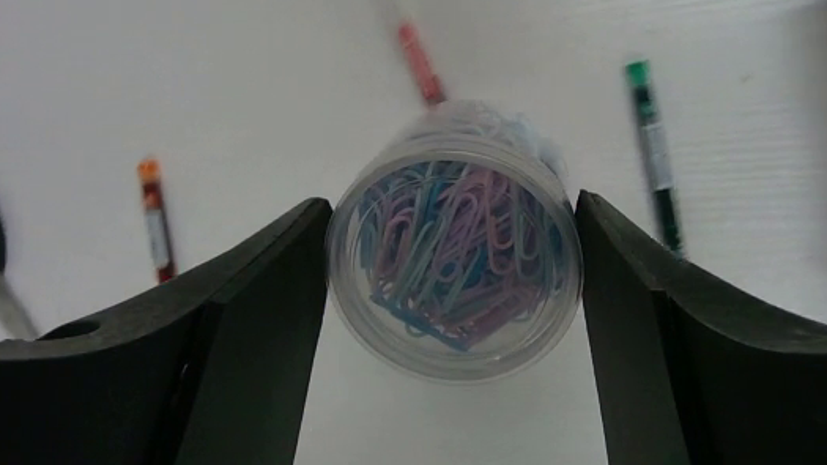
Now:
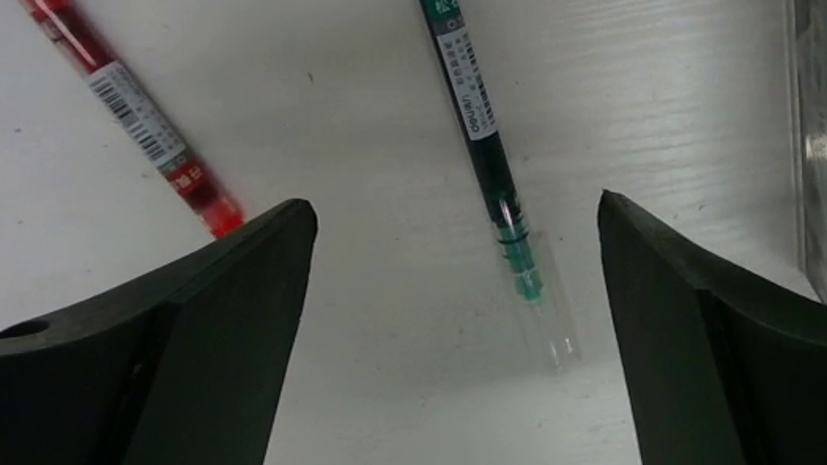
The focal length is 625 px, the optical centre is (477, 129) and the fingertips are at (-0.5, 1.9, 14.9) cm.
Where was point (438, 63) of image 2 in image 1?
[640, 143]
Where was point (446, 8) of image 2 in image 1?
[649, 111]
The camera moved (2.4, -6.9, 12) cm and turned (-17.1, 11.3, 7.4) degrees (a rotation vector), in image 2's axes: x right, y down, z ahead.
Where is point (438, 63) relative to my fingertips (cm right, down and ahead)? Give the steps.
Same point in image 1: (640, 143)
Lens distortion: small
With the camera's turn undone = (640, 143) rotated by (17.1, -11.3, -7.4) degrees = (505, -59)
Shift in y = -59 - 63 = -122 px
Pixels from centre = -59 - 129 = -188 px
Depth = (focal length · move down - pixels from centre · move ahead) / shift = (625 · (-6.9) - (-188) · 12) / (-122) = (-4312.5 - (-2256)) / (-122) = -2056.5 / (-122) = 16.9 cm
Right of the camera = (x - centre x) · depth / focal length = (438 - 477) · 16.9 / 625 = -1.1 cm
Down from the camera = (y - centre y) · depth / focal length = (63 - 129) · 16.9 / 625 = -1.8 cm
Offset = (right, down, depth) - fingertips = (-1.1, -1.8, 16.9) - (-0.5, 1.9, 14.9) = (-0.6, -3.7, 2.0) cm
Between the fingers? no
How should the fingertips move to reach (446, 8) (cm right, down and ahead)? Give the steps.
Same point in image 1: (649, 111)
Lens distortion: small
With the camera's turn undone = (649, 111) rotated by (17.1, -11.3, -7.4) degrees = (511, -94)
Shift in y = -94 - 8 = -102 px
Pixels from centre = -94 - 129 = -223 px
Depth = (focal length · move down - pixels from centre · move ahead) / shift = (625 · (-6.9) - (-223) · 12) / (-102) = (-4312.5 - (-2676)) / (-102) = -1636.5 / (-102) = 16.0 cm
Right of the camera = (x - centre x) · depth / focal length = (446 - 477) · 16.0 / 625 = -0.8 cm
Down from the camera = (y - centre y) · depth / focal length = (8 - 129) · 16.0 / 625 = -3.1 cm
Offset = (right, down, depth) - fingertips = (-0.8, -3.1, 16.0) - (-0.5, 1.9, 14.9) = (-0.3, -5.0, 1.1) cm
Between the fingers? no
